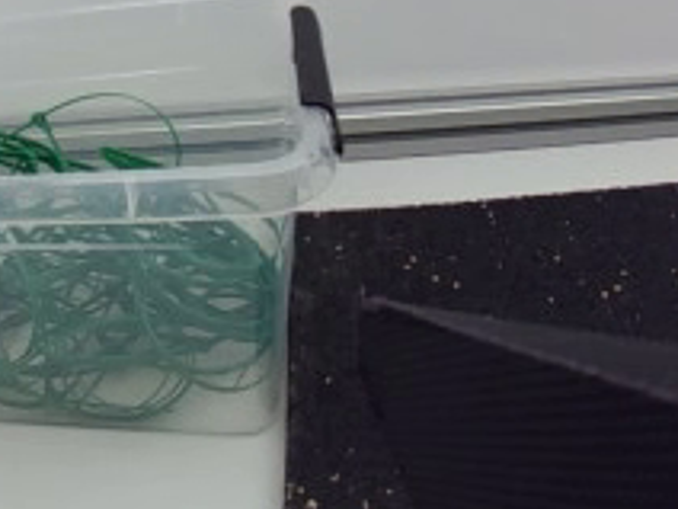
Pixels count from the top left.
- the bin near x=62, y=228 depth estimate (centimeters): 26
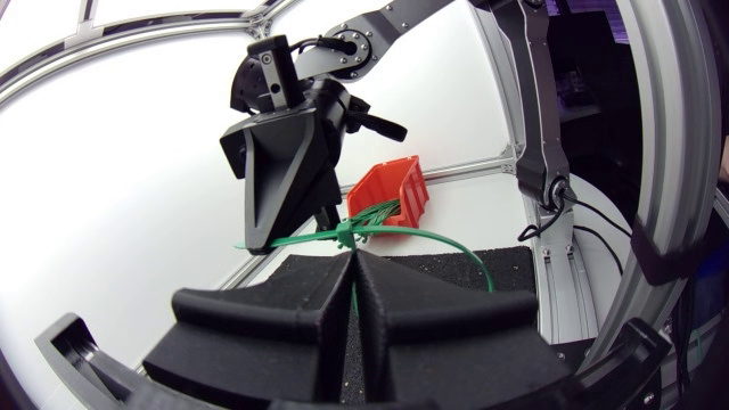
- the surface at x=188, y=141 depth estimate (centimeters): 60
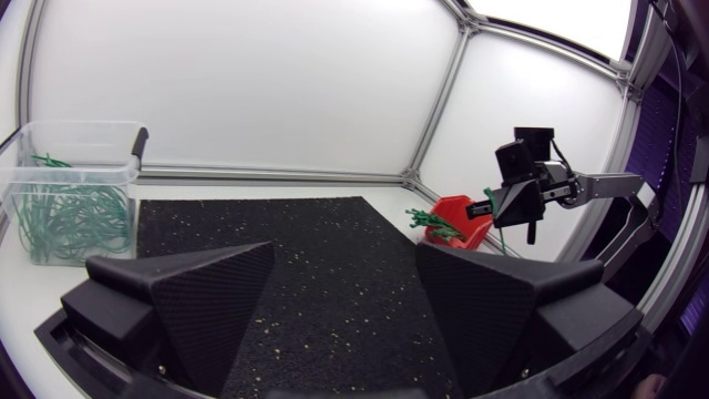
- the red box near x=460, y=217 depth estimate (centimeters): 77
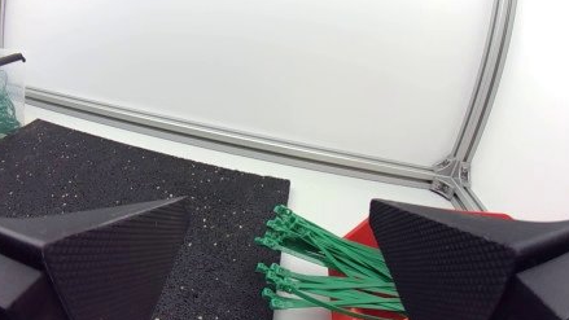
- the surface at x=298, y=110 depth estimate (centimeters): 60
